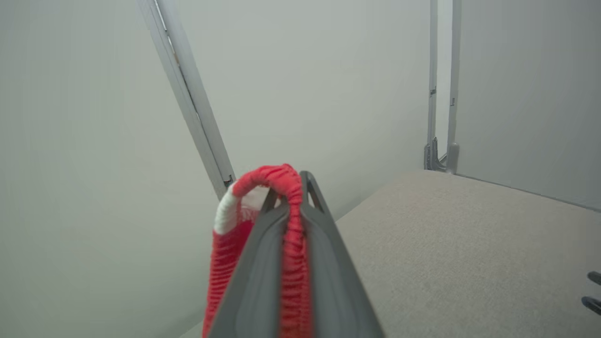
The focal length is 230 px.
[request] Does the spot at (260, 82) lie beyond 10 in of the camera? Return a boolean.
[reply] true
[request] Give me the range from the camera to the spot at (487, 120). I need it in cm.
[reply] 93.9 cm
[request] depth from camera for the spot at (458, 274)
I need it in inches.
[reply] 15.3 in
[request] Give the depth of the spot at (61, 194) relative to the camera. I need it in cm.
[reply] 44.7 cm
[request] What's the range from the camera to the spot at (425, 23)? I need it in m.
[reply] 0.925 m
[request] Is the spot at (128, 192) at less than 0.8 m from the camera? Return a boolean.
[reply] true
